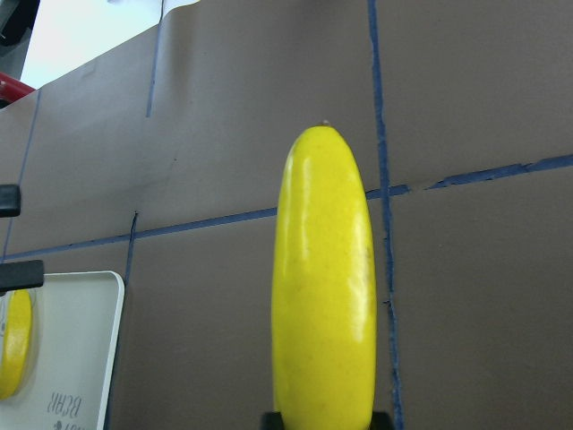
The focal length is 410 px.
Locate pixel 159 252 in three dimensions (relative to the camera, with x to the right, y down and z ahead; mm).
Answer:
(-183, 55, 592)

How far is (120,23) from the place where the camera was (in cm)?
100.9

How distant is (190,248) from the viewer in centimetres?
56.1

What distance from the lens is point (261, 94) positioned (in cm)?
56.7

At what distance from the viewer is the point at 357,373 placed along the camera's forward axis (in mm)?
125

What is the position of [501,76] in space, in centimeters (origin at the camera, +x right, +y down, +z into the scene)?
(20.6, -13.2, 39.8)

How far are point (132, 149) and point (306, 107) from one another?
1.111ft

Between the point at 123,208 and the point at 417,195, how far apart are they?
469 millimetres

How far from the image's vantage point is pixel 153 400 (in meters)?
0.523

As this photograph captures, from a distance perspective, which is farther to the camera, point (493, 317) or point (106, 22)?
point (106, 22)

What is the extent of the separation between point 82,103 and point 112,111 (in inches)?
4.68

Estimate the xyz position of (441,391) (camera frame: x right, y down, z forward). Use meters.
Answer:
(0.132, 0.152, 0.354)

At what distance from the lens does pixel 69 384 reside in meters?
0.616

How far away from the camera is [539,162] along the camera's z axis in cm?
36.1

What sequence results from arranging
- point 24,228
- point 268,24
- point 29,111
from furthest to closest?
1. point 29,111
2. point 24,228
3. point 268,24

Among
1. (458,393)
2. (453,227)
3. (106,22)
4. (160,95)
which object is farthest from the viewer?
(106,22)

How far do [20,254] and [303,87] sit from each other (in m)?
0.653

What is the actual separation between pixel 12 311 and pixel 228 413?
1.523ft

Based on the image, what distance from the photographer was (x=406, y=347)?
37.9 cm

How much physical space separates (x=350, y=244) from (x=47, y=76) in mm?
1283

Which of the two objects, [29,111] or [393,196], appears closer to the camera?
[393,196]

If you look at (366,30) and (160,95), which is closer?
(366,30)

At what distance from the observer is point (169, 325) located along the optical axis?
543mm
